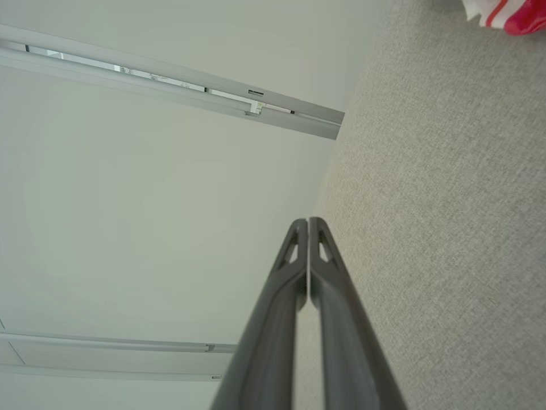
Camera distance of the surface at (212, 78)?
64.7 cm

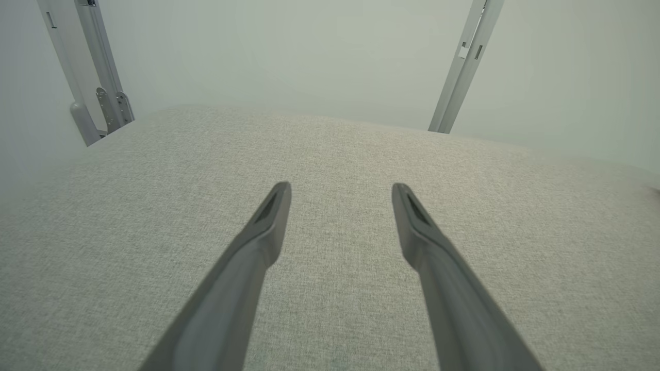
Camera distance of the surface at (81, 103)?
66.5 cm

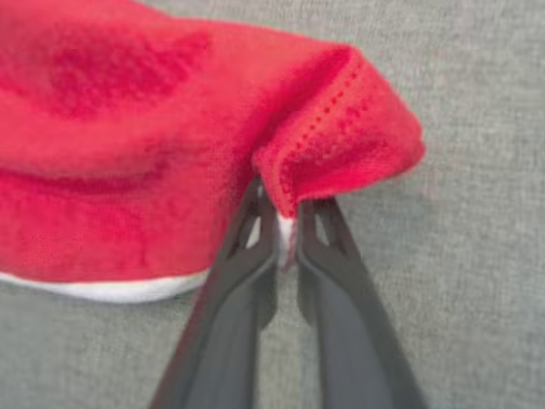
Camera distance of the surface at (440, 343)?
12.3 cm

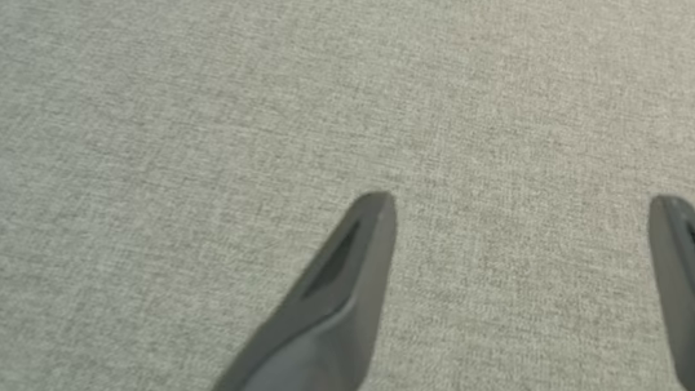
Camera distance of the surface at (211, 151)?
20.0 cm

